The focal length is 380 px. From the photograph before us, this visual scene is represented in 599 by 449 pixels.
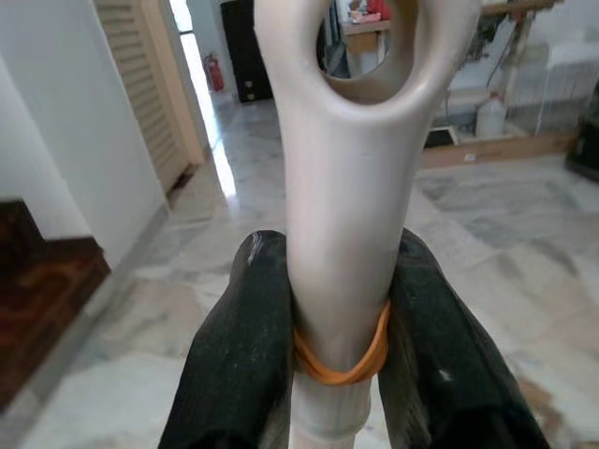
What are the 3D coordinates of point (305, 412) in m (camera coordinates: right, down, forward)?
(0.000, 0.046, 0.092)

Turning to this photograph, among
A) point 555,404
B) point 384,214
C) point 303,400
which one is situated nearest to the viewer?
point 384,214

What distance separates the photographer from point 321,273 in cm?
6.6

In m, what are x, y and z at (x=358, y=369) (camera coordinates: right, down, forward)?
(0.011, 0.029, 0.075)

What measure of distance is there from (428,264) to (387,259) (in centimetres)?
1.5

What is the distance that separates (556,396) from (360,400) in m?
1.010

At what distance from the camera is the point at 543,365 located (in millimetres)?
915

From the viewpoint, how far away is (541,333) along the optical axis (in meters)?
0.976

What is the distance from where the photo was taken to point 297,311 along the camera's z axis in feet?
0.240

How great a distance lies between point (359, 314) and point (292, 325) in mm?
13

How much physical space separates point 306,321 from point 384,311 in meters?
0.015

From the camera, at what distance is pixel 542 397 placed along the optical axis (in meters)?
0.861

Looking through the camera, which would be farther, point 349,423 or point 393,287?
point 349,423

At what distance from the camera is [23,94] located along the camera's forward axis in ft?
3.426

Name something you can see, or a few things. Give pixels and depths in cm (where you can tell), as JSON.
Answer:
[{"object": "orange rubber band", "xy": [340, 376]}, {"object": "handle", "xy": [345, 188], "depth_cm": 5.9}]

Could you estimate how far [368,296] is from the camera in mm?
68

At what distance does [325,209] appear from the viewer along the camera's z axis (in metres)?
0.061

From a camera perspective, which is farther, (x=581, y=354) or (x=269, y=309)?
(x=581, y=354)
